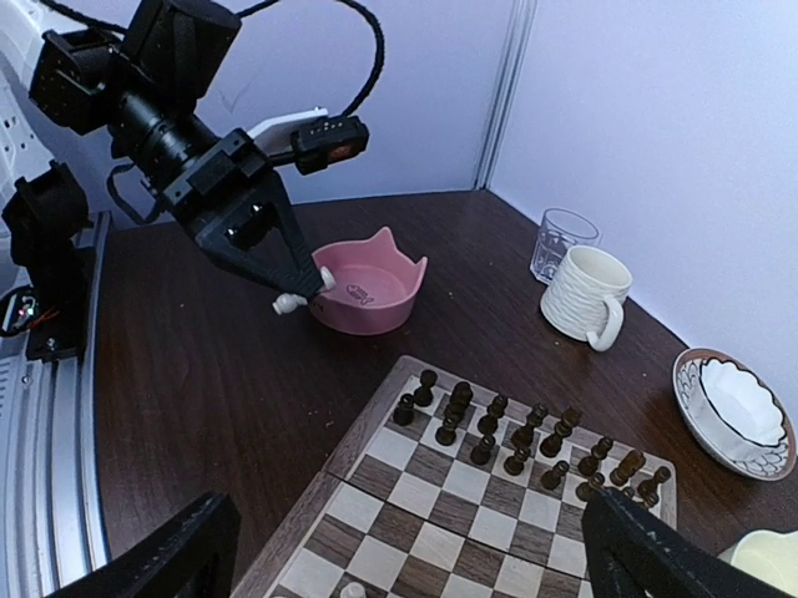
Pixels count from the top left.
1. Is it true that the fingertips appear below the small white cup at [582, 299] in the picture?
yes
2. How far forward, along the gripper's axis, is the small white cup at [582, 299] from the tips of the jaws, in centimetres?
36.0 centimetres
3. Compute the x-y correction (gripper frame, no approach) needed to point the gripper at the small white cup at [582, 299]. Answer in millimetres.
203 millimetres to the right; 103 millimetres down
